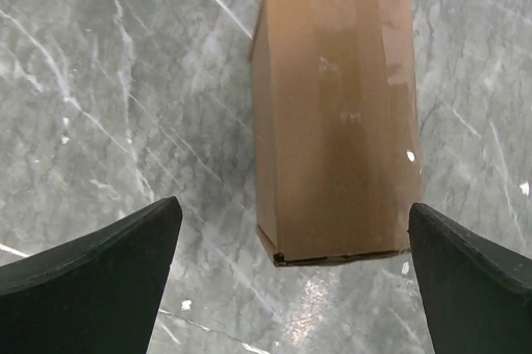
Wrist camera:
Tell me how far the end effector's fingertips are from the box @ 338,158. Measure in centimeters. Tell me briefly.
2.8 cm away.

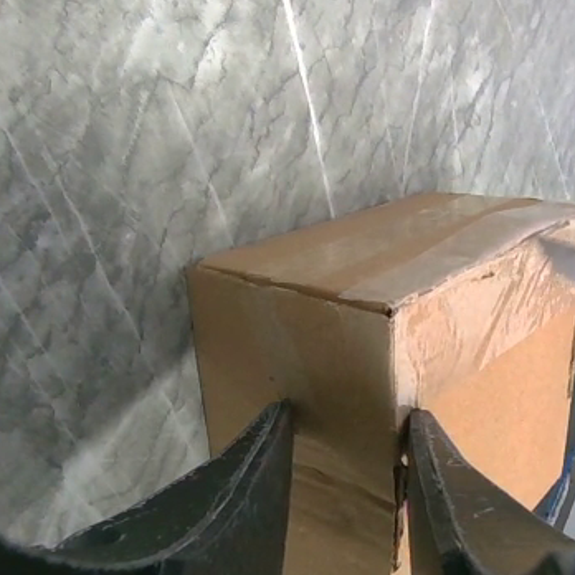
Tell me how far the end effector's fingertips are from the box @ 372,314. Measure in centimeters. Tell me briefly.
3.5 cm away.

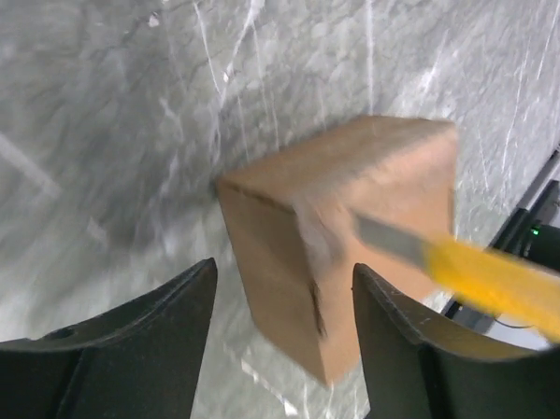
Tell me how far the end effector's fingertips are from the box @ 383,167. Measure in centimeters. Tell me briefly.
6.2 cm away.

